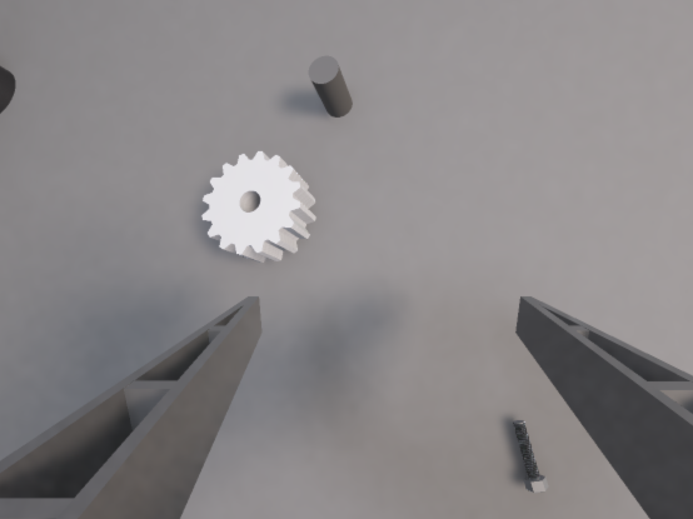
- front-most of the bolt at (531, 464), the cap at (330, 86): the bolt
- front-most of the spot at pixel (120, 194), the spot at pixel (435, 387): the spot at pixel (435, 387)
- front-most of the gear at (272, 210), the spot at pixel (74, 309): the gear at (272, 210)
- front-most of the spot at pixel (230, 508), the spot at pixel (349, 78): the spot at pixel (230, 508)
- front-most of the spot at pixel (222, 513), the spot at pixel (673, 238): the spot at pixel (673, 238)
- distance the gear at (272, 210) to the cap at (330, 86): 71 millimeters
